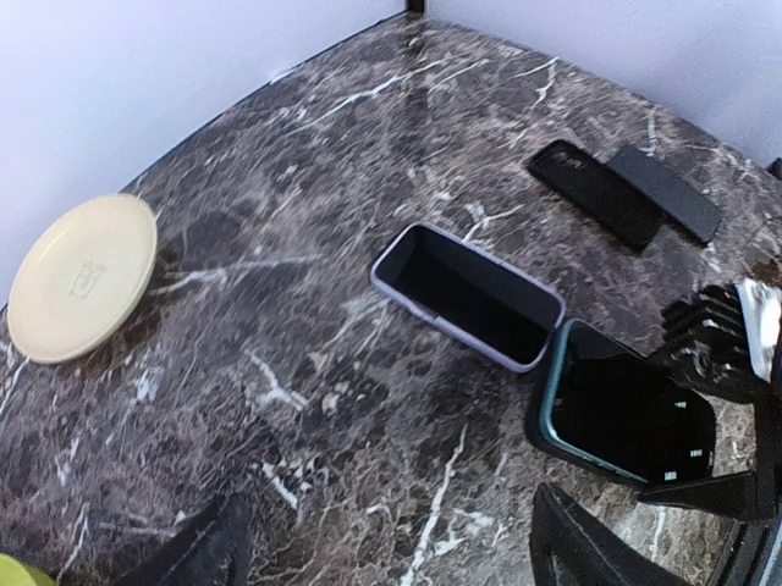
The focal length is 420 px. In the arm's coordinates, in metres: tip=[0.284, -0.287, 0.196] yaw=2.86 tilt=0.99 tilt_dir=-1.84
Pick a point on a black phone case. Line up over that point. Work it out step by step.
Black phone case: pixel (595, 188)
Spot straight below the gripper: (397, 527)
Gap right in the picture: about 0.215 m
Gap up in the picture: about 0.297 m
Picture right, in the arm's axes = (cos(yaw), sin(yaw)) = (cos(2.86), sin(2.86)) = (-0.961, 0.278)
Picture up, in the arm's axes = (-sin(yaw), cos(yaw)) = (-0.278, -0.961)
Move = gap right * picture right + gap up * picture up = 0.215 * (-0.961, 0.278) + 0.297 * (-0.278, -0.961) = (-0.289, -0.226) m
New position = tip + move = (0.284, -0.287) + (-0.289, -0.226) = (-0.005, -0.513) m
Length of the move = sqrt((-0.289)^2 + (-0.226)^2) = 0.367 m
Lined up to begin with (within 0.02 m)? 0.367 >= 0.02, so no
